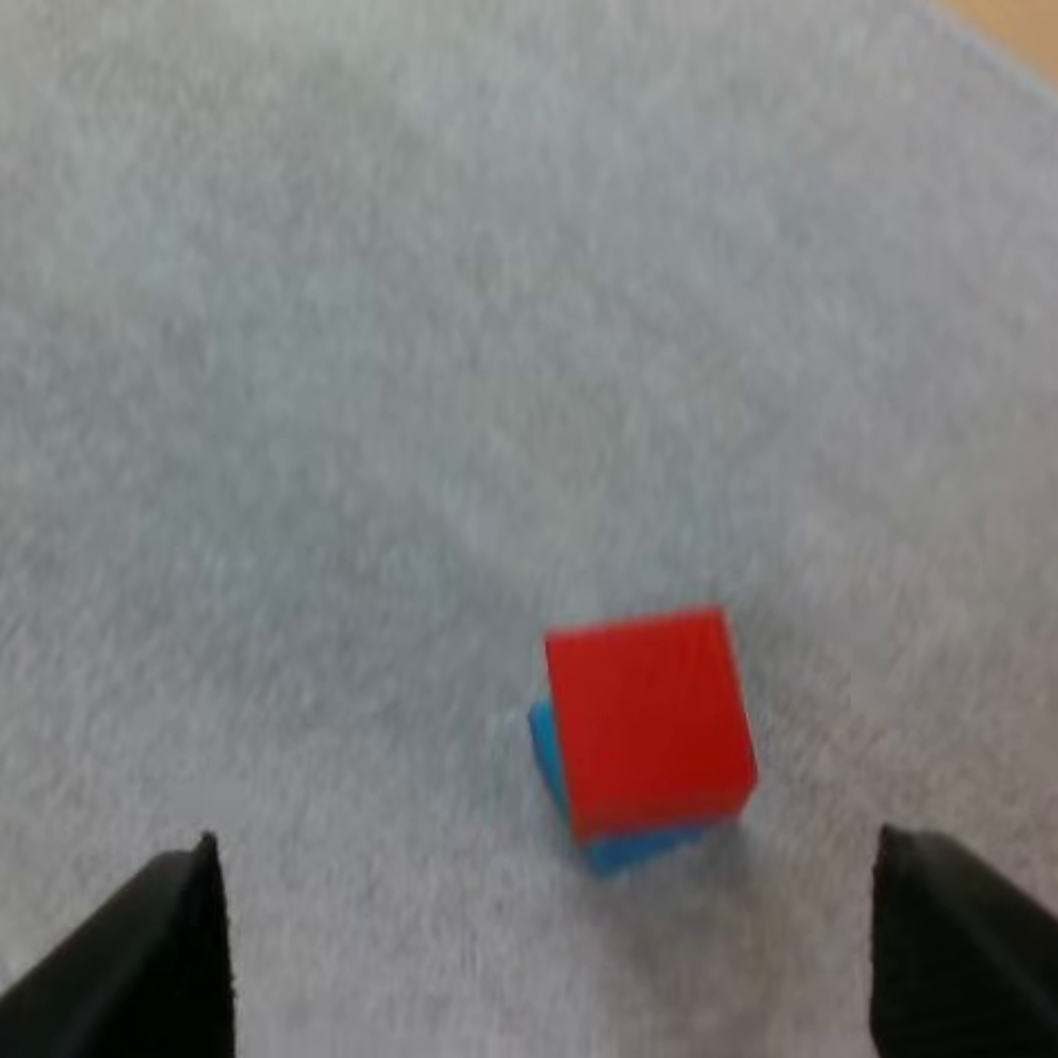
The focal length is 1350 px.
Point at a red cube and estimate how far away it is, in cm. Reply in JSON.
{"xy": [653, 733], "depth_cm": 28.1}
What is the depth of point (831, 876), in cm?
34.3
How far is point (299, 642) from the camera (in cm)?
37.8
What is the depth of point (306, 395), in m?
0.41
